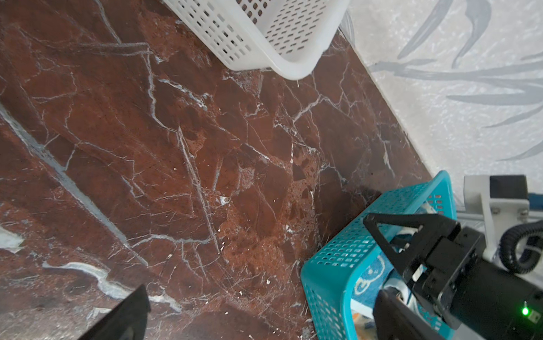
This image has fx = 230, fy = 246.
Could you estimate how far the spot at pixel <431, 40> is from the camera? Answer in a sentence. Along the camera's viewing axis, the spot at pixel <431, 40> is 433 mm out.
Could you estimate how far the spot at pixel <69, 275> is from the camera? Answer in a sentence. Along the camera's viewing axis, the spot at pixel <69, 275> is 183 mm out.
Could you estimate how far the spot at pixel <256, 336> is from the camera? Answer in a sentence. Along the camera's viewing axis, the spot at pixel <256, 336> is 295 mm out.
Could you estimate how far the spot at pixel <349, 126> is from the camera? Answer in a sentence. Along the camera's viewing axis, the spot at pixel <349, 126> is 436 mm out.
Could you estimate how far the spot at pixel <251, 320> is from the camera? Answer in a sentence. Along the camera's viewing axis, the spot at pixel <251, 320> is 291 mm out.
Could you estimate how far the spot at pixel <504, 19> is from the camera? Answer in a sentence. Along the camera's viewing axis, the spot at pixel <504, 19> is 373 mm out.
